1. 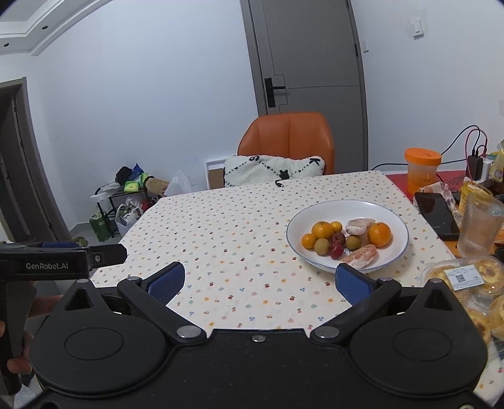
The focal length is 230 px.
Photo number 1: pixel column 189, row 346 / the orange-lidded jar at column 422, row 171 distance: 59.6 cm.
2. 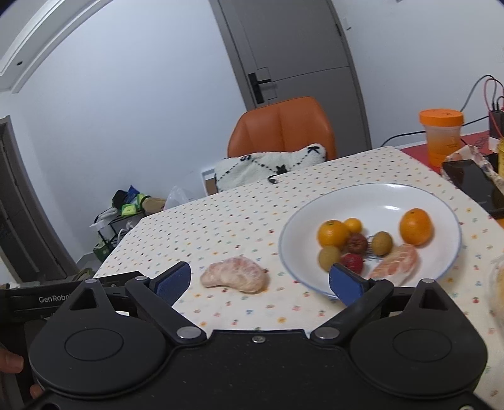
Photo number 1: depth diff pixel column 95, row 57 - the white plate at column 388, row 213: 107.0 cm.
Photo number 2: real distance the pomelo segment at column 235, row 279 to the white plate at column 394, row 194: 23.7 cm.
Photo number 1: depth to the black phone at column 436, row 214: 38.6 cm.
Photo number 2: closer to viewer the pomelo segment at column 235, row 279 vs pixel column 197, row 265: The pomelo segment at column 235, row 279.
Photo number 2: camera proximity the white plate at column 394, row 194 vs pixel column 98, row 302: Pixel column 98, row 302.
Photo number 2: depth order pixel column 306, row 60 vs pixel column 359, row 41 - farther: Pixel column 306, row 60.
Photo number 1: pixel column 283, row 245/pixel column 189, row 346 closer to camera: Pixel column 189, row 346.
